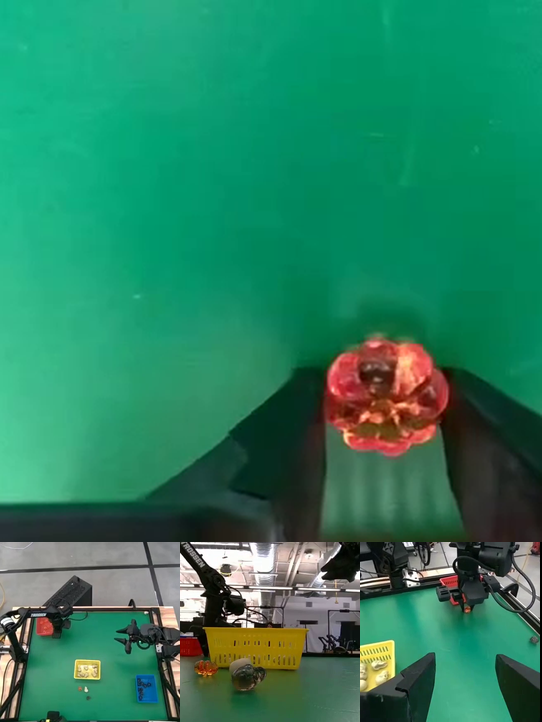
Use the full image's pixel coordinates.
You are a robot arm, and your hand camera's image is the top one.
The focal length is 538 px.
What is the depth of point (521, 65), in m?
0.079
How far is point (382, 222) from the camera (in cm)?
9.1
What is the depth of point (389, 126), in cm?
8.4
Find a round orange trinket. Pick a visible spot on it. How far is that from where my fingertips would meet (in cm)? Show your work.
Where the fingertips would meet: pixel (385, 395), depth ~ 11.0 cm
Round orange trinket: pixel (384, 394), depth ~ 9.7 cm
Ahead = object depth - fingertip depth = 9.7 - 11.0 = -1.3 cm
Right of the fingertips ~ -0.1 cm
Down from the fingertips ~ -0.2 cm
Straight-line distance = sqrt(ahead**2 + right**2 + down**2) = sqrt((-1.3)**2 + (-0.1)**2 + (-0.2)**2) = 1.3 cm
